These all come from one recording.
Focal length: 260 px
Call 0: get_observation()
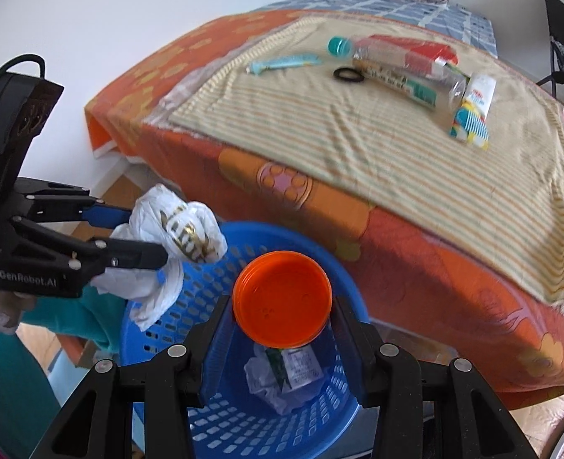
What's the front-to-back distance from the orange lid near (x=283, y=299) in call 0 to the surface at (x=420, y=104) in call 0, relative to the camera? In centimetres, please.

12.6 centimetres

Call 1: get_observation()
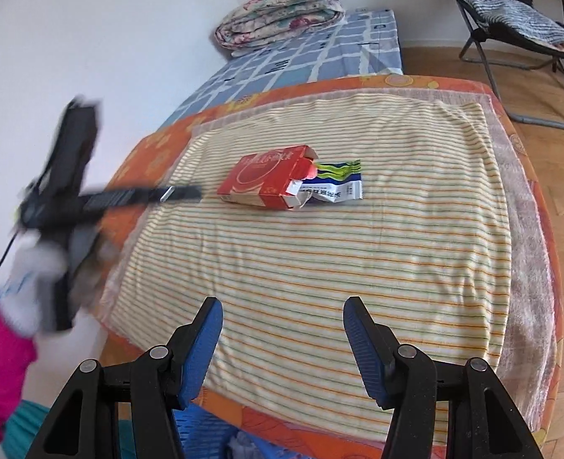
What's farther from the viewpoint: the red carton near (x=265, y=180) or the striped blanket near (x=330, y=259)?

The red carton

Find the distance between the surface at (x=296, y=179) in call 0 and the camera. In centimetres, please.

21.6 centimetres

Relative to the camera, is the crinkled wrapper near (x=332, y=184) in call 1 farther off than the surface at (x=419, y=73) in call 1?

No

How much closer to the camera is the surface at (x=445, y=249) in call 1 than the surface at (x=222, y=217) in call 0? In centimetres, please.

18.8 centimetres

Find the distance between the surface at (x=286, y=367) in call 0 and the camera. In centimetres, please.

34.9 centimetres

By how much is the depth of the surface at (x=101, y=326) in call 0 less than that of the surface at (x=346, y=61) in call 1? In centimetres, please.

24.3 centimetres

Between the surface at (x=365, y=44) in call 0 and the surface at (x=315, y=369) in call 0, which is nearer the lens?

The surface at (x=365, y=44) in call 0

